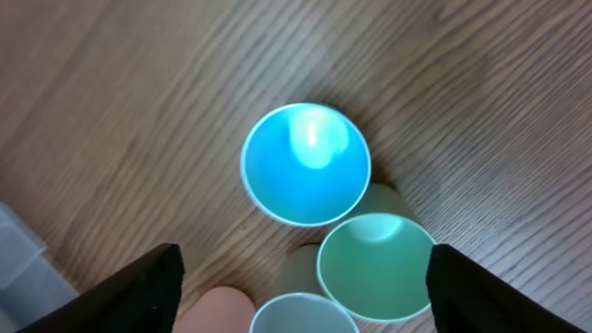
Compute the lateral displacement of the blue bowl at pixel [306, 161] from the center of the fingertips.
=> 0.4 cm right
From the tips of the fingers, how far forward along the approach axis is the blue bowl?
a) 34.2 cm
b) 18.6 cm
c) 5.5 cm
d) 10.2 cm
=> b
